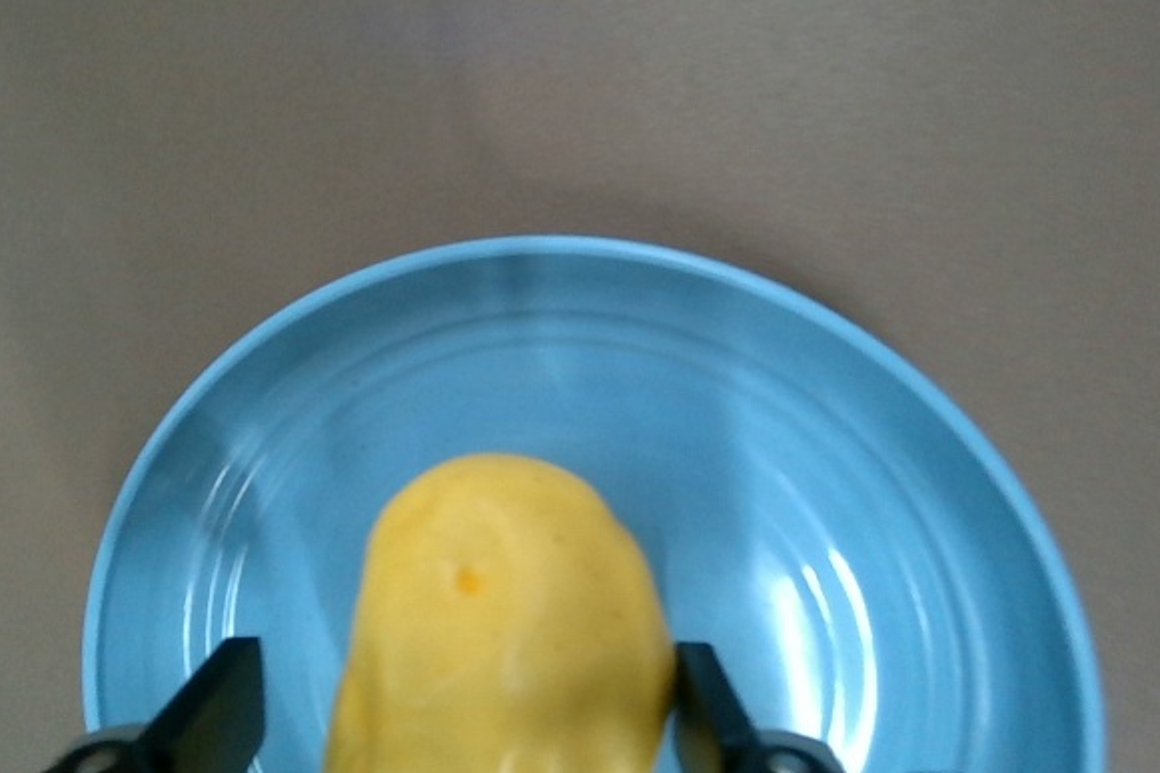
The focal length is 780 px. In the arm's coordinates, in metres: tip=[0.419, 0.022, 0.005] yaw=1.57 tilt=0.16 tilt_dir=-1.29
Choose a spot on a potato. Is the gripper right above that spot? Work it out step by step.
Potato: at (492, 662)
Going straight down, the gripper lands at: (475, 665)
Gap right in the image: about 0.011 m
Gap up in the image: about 0.022 m
Image right, in the arm's axes = (cos(yaw), sin(yaw)) = (cos(1.57), sin(1.57)) = (0.001, 1.000)
Image up, in the arm's axes = (-sin(yaw), cos(yaw)) = (-1.000, 0.001)
Move = gap right * image right + gap up * image up = 0.011 * (0.001, 1.000) + 0.022 * (-1.000, 0.001) = (-0.022, 0.011) m
New position = tip + move = (0.419, 0.022) + (-0.022, 0.011) = (0.397, 0.033) m
Length of the move = sqrt((-0.022)^2 + 0.011^2) = 0.025 m
Lined up (within 0.02 m)? 0.025 >= 0.02, so no
